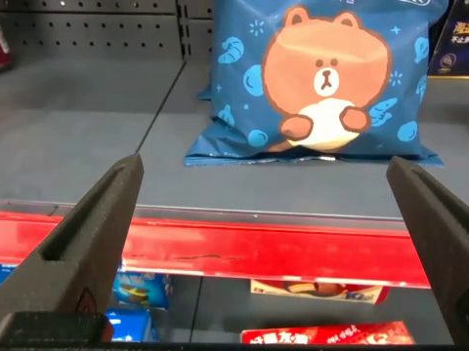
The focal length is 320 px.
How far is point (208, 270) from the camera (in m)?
0.238
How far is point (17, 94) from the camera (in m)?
0.368
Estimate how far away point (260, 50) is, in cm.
23.3
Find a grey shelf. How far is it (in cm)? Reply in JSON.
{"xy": [61, 146], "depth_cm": 29.0}
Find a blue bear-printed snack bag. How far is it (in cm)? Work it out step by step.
Position in the image: (319, 83)
Endpoints: (212, 82), (426, 82)
Apparent size = 426 - 212 = 214 px
True size ~ 16.5 cm
Distance from the camera = focal length * true size / apparent size = 320 * 16.5 / 214 = 24.7 cm
